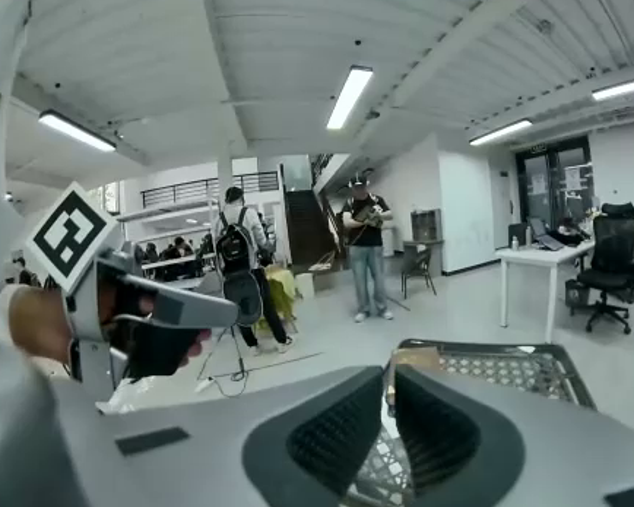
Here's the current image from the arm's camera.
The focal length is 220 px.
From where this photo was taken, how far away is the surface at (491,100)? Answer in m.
2.19
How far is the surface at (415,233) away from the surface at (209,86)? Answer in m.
4.20
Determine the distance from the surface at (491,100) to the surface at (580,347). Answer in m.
3.42
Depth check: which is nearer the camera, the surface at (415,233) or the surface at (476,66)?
surface at (476,66)
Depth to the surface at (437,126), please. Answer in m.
3.31
